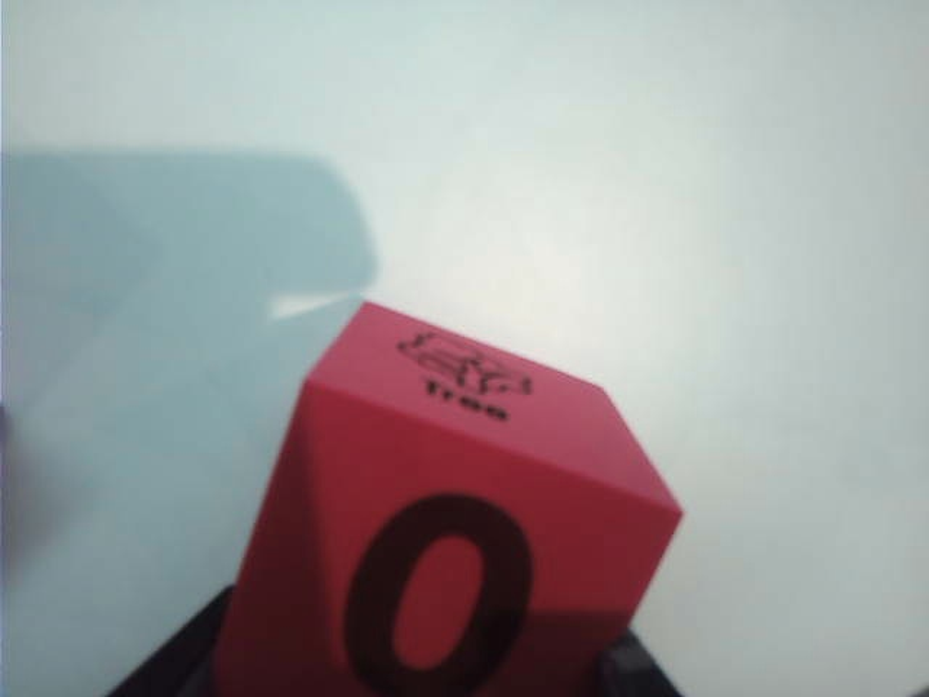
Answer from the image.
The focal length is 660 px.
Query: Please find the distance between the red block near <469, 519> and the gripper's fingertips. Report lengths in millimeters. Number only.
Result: 23
